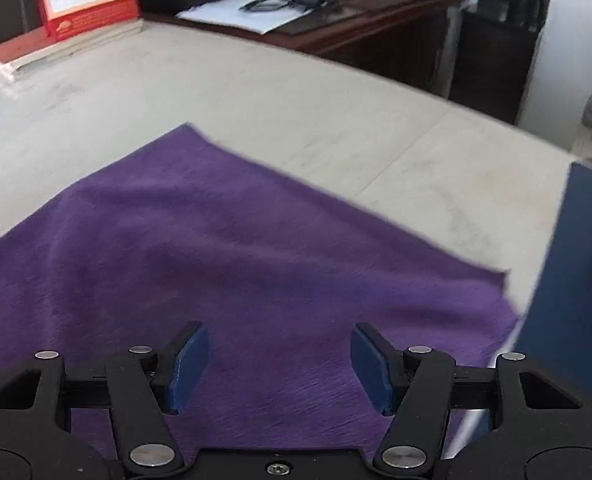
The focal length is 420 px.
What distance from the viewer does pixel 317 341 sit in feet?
0.806

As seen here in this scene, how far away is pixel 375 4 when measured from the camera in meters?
0.967

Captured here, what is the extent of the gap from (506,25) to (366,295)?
59.07 inches

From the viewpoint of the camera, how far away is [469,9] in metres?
1.388

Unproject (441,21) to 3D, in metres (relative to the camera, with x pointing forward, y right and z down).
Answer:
(1.524, 0.610, -0.898)

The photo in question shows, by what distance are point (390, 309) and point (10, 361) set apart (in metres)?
0.245

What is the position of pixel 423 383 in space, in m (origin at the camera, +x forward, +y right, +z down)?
(0.082, 0.026, 0.030)

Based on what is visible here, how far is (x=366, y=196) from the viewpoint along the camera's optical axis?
34.7 cm

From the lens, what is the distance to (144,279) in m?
0.273

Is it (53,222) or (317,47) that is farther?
(317,47)

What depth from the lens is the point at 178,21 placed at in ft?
2.607

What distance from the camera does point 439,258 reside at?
295mm

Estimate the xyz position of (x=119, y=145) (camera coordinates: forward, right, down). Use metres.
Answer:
(0.399, -0.179, -0.096)

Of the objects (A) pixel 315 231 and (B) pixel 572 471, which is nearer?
(B) pixel 572 471

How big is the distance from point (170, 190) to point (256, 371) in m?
0.176

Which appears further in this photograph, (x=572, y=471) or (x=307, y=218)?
(x=307, y=218)

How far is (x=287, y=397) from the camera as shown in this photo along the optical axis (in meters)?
0.219

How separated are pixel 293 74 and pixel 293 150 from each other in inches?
7.48

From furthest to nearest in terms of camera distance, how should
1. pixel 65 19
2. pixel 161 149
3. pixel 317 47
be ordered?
pixel 317 47
pixel 65 19
pixel 161 149

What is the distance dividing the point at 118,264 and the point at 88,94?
1.088 ft

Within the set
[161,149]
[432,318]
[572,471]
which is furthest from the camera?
[161,149]

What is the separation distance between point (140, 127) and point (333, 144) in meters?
0.205

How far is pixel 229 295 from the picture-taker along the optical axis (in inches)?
10.56
